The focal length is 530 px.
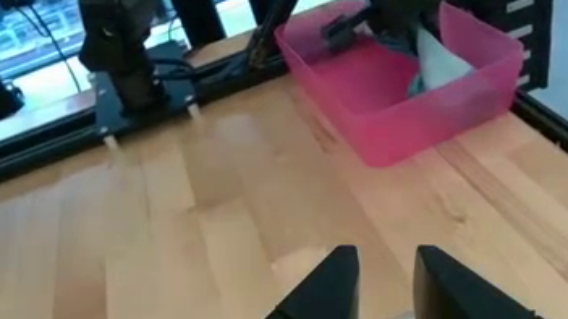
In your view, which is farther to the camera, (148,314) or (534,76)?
(534,76)

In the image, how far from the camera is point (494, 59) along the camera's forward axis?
50.9 centimetres

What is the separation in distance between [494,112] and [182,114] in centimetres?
38.4

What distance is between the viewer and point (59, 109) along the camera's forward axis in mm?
740

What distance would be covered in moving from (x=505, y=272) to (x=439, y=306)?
0.33 meters

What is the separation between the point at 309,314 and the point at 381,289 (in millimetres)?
336

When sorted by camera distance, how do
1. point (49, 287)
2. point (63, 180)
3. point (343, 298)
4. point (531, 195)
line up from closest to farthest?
1. point (343, 298)
2. point (531, 195)
3. point (49, 287)
4. point (63, 180)

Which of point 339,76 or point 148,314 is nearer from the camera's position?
point 148,314

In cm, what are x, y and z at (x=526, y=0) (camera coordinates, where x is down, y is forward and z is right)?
(-22.9, 72.6, 35.0)

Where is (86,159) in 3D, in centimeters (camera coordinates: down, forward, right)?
(0.1, 66.3, -23.6)

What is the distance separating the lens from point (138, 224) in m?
0.54

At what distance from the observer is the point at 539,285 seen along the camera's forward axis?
35.2 centimetres

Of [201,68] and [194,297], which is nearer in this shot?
[194,297]

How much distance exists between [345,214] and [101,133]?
34.3cm

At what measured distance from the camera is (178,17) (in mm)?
999

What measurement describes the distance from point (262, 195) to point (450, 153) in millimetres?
186

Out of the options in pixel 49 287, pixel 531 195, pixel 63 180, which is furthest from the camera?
pixel 63 180

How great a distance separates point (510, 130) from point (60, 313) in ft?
1.45

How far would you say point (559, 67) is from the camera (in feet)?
6.75

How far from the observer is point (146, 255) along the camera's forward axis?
49.6 cm

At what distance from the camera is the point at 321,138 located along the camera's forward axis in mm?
567

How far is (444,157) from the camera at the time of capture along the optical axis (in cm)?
48.6

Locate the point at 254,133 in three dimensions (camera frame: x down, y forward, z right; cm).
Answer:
(-2.9, 60.7, -3.1)
